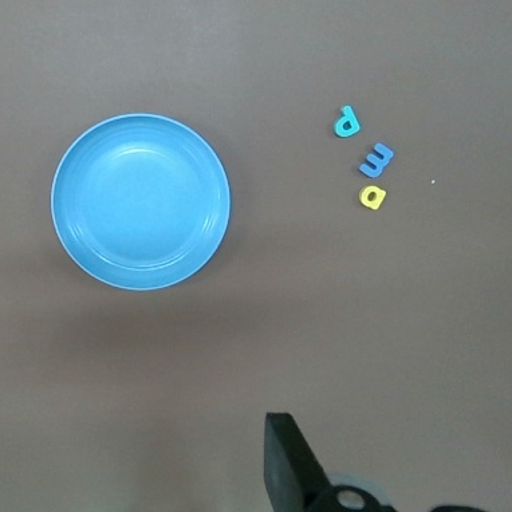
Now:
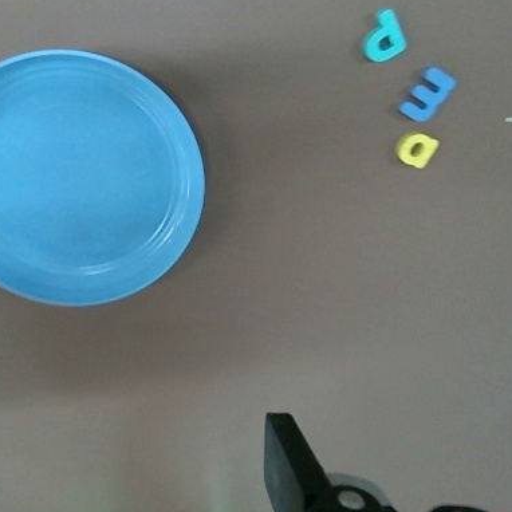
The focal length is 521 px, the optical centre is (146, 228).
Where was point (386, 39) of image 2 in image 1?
[347, 123]
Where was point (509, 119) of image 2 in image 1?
[433, 181]
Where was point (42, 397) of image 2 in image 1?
[96, 372]
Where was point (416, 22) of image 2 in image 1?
[366, 115]
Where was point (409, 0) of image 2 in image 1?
[361, 102]
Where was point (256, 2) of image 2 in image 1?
[267, 96]
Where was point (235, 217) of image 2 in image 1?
[249, 237]
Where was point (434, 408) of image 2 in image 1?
[402, 410]
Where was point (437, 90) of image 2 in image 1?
[382, 157]
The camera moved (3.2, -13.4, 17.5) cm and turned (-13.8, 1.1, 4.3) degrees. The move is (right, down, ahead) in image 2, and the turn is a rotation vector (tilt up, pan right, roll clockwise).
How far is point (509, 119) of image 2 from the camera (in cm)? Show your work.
Same point in image 1: (433, 181)
Lens distortion: too large to triangulate
Depth by eye ≈ 39.0 cm
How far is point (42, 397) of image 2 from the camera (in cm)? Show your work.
Same point in image 1: (96, 372)
Lens distortion: small
With the camera's turn undone = (96, 372) rotated by (13.8, -1.1, -4.3) degrees = (94, 247)
Shift in y = 247 - 397 = -150 px
Pixels from centre = 247 - 228 = 19 px
Depth = (focal length * move down - pixels from centre * move ahead) / shift = (521 * (-13.4) - 19 * 17.5) / (-150) = (-6981.4 - 332.5) / (-150) = -7313.9 / (-150) = 48.8 cm
